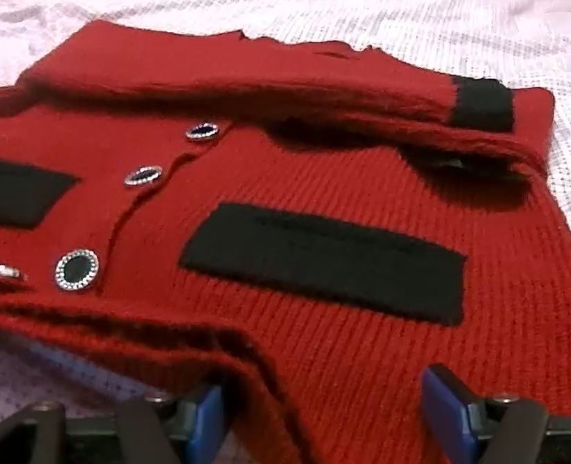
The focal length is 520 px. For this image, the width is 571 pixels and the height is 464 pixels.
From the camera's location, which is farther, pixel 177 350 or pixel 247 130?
pixel 247 130

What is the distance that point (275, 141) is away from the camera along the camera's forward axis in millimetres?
315

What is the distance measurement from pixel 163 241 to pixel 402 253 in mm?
106

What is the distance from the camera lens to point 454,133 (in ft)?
1.00

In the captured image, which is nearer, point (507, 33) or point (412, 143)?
point (412, 143)

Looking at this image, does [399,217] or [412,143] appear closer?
[399,217]

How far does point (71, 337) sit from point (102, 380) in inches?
0.76

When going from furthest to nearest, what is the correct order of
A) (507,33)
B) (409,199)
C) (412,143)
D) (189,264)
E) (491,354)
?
(507,33) > (412,143) > (409,199) > (189,264) > (491,354)

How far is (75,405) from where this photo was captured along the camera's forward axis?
0.499 ft

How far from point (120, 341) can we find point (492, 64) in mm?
501

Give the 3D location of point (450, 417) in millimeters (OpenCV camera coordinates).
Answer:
(34, 39, 101)

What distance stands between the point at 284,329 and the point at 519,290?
0.335ft

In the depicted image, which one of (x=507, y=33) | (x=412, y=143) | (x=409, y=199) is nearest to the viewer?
(x=409, y=199)

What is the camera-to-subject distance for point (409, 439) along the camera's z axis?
139 mm

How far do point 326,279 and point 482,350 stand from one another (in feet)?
0.22

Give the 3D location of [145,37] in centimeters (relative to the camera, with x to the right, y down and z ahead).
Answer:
(-13.0, -17.8, 43.9)

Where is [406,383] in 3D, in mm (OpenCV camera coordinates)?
(40, 51, 166)

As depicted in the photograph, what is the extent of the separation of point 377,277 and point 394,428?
0.08m

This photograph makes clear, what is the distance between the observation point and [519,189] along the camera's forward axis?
27.6cm

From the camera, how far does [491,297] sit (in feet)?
0.66

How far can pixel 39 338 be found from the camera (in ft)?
0.48

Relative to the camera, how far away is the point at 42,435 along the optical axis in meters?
0.08

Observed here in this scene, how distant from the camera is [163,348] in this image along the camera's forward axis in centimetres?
13.9
